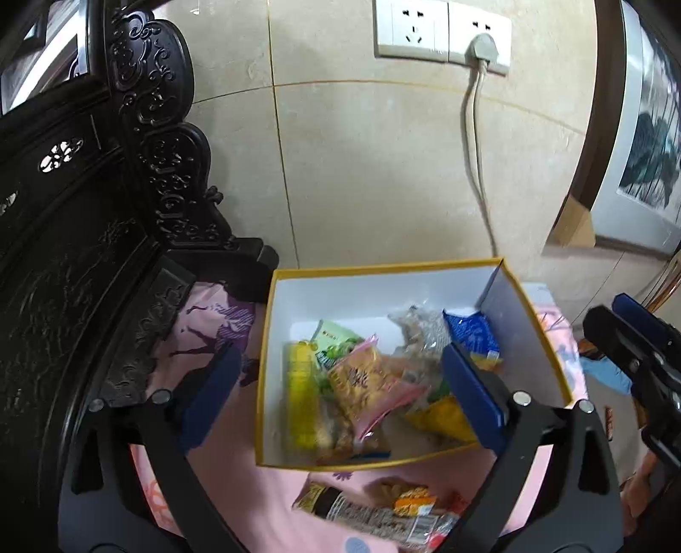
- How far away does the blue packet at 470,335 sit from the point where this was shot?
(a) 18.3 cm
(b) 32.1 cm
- b
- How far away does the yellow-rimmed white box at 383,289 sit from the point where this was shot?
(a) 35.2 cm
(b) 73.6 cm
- a
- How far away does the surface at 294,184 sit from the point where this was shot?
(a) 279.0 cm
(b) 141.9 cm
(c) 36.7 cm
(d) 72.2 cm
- c
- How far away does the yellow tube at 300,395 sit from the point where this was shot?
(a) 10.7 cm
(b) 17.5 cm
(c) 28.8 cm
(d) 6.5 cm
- c
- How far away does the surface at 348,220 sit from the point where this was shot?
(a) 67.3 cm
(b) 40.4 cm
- b
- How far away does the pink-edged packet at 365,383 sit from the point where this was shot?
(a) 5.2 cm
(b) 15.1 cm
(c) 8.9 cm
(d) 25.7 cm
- d
